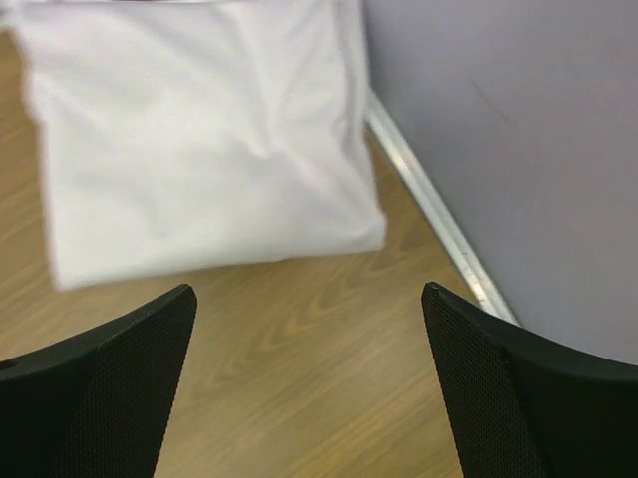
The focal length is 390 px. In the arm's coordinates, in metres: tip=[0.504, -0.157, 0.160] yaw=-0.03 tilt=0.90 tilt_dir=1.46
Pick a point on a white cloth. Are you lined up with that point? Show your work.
White cloth: at (200, 124)
Going straight down, the gripper lands at: (294, 271)
Gap right in the picture ≈ -0.061 m
Gap up in the picture ≈ 0.100 m
Picture right, in the arm's axes = (cos(yaw), sin(yaw)) = (cos(-0.03), sin(-0.03)) = (1.000, -0.030)
Picture up, in the arm's axes = (-sin(yaw), cos(yaw)) = (0.030, 1.000)
Move = gap right · picture right + gap up · picture up = -0.061 · (1.000, -0.030) + 0.100 · (0.030, 1.000) = (-0.058, 0.102) m
Goal = tip + move = (0.504, -0.157) + (-0.058, 0.102) = (0.446, -0.055) m
Distance to move = √((-0.058)² + 0.102²) = 0.117 m
Lined up (within 0.02 m)? 0.117 ≥ 0.02, so no
